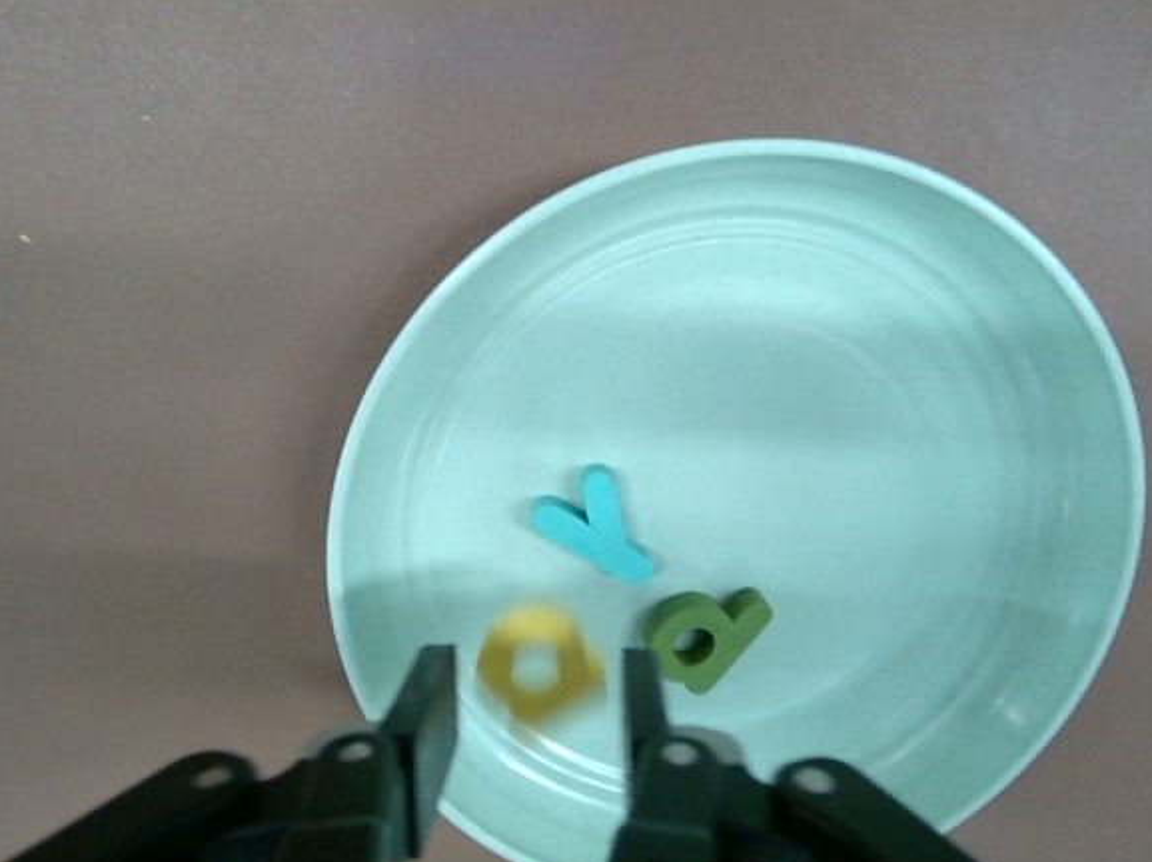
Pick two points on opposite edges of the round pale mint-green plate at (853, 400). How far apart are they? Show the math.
Real size ≈ 19.3 cm
Edge pixels: (331, 566), (1139, 435)
Apparent size = √((1139 - 331)² + (566 - 435)²) = 819 px
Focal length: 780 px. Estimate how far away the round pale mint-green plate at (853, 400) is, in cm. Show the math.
Depth = focal length × real size / apparent size = 780 × 19.3 / 819 = 18.4 cm
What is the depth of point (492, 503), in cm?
19.6
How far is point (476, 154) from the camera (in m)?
0.18
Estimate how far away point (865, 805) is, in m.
0.10
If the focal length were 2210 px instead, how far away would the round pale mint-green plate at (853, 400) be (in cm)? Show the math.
Depth = focal length × real size / apparent size = 2210 × 19.3 / 819 = 52.1 cm
